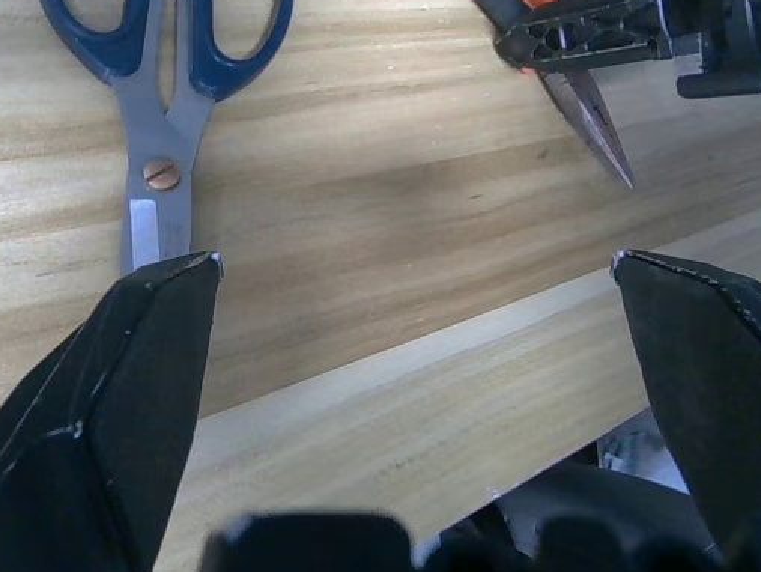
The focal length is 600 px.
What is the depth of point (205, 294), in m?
0.10
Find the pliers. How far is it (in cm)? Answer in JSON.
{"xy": [507, 0], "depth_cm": 24.3}
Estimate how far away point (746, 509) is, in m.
0.07
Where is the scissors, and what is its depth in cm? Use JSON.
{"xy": [163, 139], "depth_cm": 16.9}
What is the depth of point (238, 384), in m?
0.17
